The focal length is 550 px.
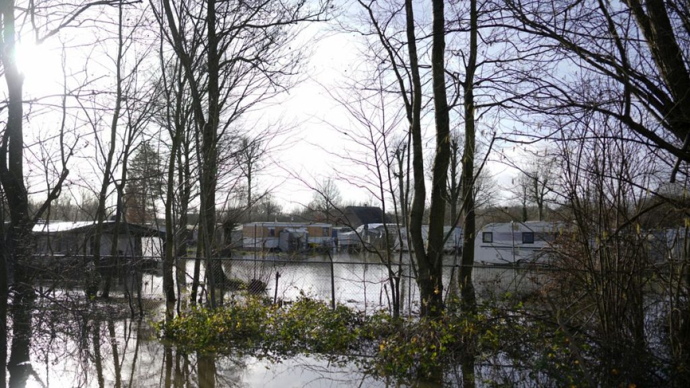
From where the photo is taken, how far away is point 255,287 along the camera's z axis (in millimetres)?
12734

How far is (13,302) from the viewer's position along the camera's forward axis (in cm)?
994

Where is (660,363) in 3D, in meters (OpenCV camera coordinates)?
(3.25, 1.75, 5.66)

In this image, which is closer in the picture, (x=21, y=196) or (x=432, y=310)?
(x=432, y=310)

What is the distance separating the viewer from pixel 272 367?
24.6 ft

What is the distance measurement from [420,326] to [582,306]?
213 centimetres

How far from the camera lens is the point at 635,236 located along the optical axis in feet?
20.0

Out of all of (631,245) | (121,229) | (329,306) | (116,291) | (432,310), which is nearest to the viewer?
(631,245)

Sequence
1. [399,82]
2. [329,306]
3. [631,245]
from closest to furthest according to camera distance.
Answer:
[631,245], [399,82], [329,306]

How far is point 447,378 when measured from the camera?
6793 millimetres

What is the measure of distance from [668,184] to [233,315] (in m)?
6.34

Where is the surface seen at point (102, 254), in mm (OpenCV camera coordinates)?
(-10937, 2723, 24812)

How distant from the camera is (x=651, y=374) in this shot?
5730 millimetres

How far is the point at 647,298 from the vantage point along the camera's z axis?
8.19 m

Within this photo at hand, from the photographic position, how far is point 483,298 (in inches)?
369

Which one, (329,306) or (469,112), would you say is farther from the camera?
(329,306)

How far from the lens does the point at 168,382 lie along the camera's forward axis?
6.74 meters

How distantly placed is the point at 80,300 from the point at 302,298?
5.43 meters

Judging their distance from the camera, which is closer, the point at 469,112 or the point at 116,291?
the point at 469,112

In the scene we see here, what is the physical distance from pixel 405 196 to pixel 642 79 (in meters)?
5.17

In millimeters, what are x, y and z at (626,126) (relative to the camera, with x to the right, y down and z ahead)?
(2854, -685, 5562)

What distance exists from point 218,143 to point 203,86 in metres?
1.61

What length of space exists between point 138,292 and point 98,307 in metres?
1.79
